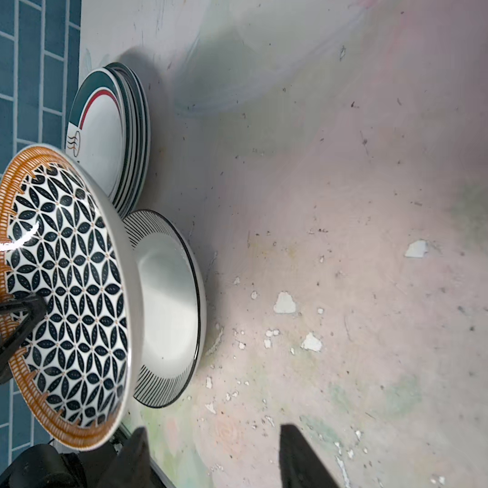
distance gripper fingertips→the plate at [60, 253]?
Approximately 224 millimetres.
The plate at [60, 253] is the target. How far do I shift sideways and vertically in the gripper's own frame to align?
Left 131 millimetres / down 24 millimetres.
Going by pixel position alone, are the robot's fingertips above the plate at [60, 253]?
No.
